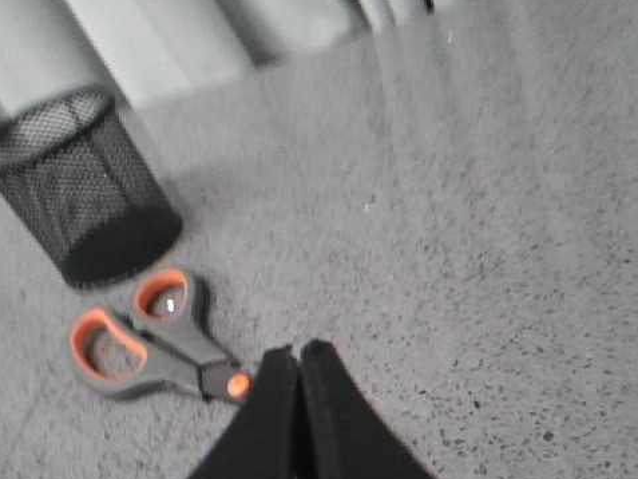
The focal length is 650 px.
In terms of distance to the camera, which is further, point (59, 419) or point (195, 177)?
point (195, 177)

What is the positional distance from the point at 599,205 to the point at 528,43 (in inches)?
7.40

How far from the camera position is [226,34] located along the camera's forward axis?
601 mm

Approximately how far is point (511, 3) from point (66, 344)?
1.321ft

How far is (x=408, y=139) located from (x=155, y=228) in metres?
0.165

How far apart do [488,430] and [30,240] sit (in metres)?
0.377

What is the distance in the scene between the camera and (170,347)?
318 millimetres

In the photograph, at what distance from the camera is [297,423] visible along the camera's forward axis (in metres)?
0.089

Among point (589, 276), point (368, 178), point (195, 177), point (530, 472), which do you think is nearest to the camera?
point (530, 472)

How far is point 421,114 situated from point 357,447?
1.199 ft

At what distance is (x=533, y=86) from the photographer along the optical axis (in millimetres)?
401

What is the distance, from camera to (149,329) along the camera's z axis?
0.332 meters

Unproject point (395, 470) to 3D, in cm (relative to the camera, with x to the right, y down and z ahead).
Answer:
(0.9, 2.6, 7.5)

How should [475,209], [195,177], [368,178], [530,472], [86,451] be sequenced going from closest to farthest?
[530,472] < [86,451] < [475,209] < [368,178] < [195,177]

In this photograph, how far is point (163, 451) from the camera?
280 mm

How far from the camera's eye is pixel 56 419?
1.047ft

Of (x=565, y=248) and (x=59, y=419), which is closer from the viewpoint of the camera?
(x=565, y=248)

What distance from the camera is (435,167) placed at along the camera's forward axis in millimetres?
371

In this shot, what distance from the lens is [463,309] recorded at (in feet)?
0.927

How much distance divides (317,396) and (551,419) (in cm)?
16.5

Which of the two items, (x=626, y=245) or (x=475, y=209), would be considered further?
(x=475, y=209)

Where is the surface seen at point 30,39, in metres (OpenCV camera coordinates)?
(-0.272, -0.189, 0.609)

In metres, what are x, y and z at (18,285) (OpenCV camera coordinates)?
(-0.202, 0.031, 0.438)
